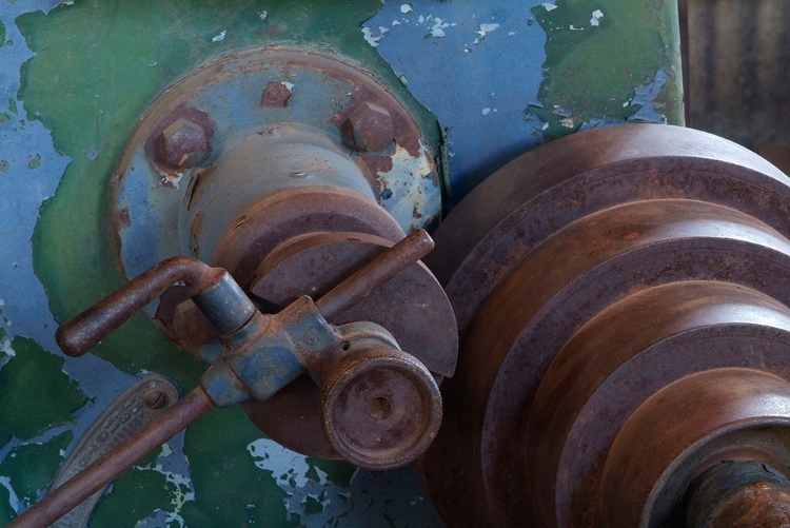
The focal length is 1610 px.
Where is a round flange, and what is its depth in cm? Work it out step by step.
Location: (255, 112)
Edge pixels: (116, 172), (410, 115)
Apparent span = √((410 − 116)² + (172 − 115)²) = 299 px
Physical span ≈ 22.2 cm
Depth = focal length × physical span ÷ apparent span = 1610 × 22.2 ÷ 299 = 119.5 cm
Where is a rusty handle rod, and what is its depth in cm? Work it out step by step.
Location: (133, 301)
Edge pixels: (59, 344), (204, 264)
Apparent span = √((204 − 59)² + (344 − 264)²) = 166 px
Physical span ≈ 9.9 cm
Depth = focal length × physical span ÷ apparent span = 1610 × 9.9 ÷ 166 = 96.0 cm
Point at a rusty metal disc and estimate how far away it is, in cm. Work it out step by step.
Location: (382, 308)
Edge pixels: (262, 430), (391, 242)
Apparent span = √((391 − 262)² + (430 − 242)²) = 228 px
Physical span ≈ 14.6 cm
Depth = focal length × physical span ÷ apparent span = 1610 × 14.6 ÷ 228 = 103.1 cm
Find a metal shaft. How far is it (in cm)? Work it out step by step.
Location: (375, 274)
Edge pixels: (319, 311), (430, 236)
Apparent span = √((430 − 319)² + (311 − 236)²) = 134 px
Physical span ≈ 8.3 cm
Depth = focal length × physical span ÷ apparent span = 1610 × 8.3 ÷ 134 = 99.7 cm
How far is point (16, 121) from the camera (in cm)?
114.8
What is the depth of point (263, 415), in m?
1.034
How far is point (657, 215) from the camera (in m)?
1.118
